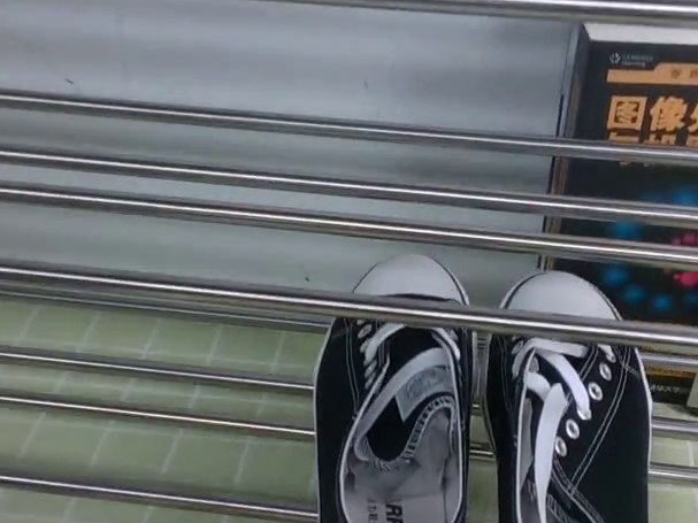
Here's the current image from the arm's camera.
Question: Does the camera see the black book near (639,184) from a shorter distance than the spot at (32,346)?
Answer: yes

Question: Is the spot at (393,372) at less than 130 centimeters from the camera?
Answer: yes

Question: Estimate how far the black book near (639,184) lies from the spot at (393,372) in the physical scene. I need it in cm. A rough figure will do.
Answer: 20

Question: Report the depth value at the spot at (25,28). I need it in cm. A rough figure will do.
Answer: 69

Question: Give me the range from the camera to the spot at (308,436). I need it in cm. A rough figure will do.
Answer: 71

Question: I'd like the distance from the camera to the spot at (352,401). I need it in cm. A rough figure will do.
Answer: 57

